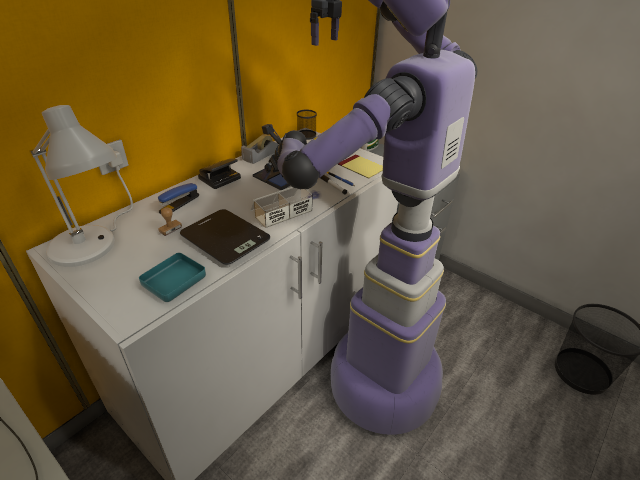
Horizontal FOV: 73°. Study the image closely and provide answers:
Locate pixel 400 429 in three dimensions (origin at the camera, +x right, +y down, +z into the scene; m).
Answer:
(0.294, 0.691, 1.588)

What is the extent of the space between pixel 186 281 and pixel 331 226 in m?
0.507

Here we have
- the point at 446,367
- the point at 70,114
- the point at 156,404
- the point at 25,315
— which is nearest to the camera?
the point at 70,114

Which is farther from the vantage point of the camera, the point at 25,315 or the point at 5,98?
the point at 25,315

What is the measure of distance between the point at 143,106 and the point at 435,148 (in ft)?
2.811

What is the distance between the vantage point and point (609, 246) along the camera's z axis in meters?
1.775

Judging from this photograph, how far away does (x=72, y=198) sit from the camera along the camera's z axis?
1242mm

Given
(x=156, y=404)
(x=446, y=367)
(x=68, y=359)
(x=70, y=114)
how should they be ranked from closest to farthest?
(x=70, y=114) → (x=156, y=404) → (x=68, y=359) → (x=446, y=367)

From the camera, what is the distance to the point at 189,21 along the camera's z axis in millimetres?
1290

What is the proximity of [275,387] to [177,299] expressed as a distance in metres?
0.680

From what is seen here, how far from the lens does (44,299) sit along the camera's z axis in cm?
130.4

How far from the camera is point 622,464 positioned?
1561mm

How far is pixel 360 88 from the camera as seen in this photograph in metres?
2.094

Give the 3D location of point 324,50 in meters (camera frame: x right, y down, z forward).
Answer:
(0.018, -0.779, 1.789)

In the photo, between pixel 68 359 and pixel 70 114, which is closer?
pixel 70 114

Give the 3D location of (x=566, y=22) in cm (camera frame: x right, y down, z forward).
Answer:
(86.4, -76.2, 152.6)

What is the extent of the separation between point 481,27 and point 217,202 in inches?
48.90

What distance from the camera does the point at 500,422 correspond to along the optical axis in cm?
167.9

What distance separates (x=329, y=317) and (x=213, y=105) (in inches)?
34.73

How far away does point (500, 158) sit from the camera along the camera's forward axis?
1.907 metres

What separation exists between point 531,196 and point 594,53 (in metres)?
0.597

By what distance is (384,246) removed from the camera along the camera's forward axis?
131.0 cm

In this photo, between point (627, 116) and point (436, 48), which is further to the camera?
point (627, 116)
